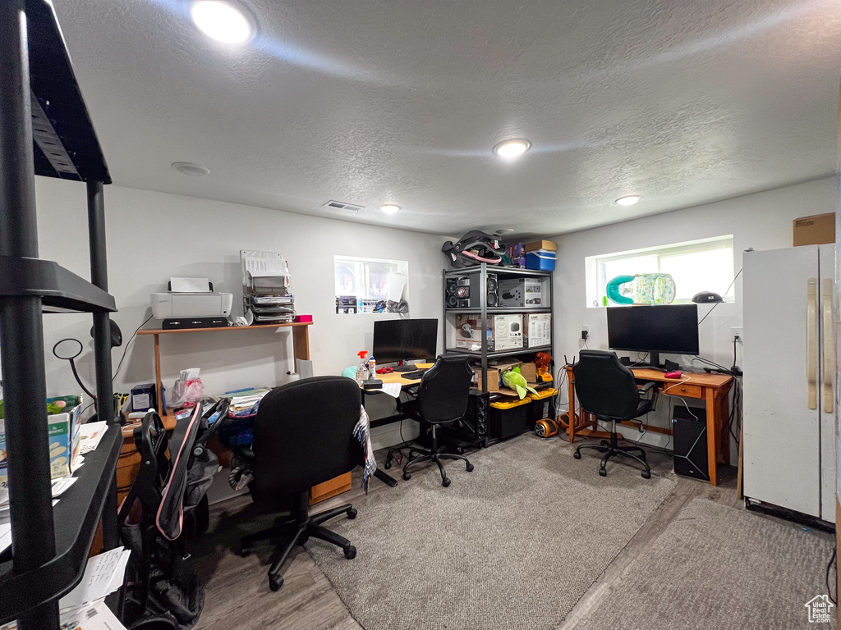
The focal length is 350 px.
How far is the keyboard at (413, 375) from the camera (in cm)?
329.1
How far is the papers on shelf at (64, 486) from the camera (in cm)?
48.9
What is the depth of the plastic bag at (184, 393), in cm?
241.0
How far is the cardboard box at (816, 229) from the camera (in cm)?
231.8
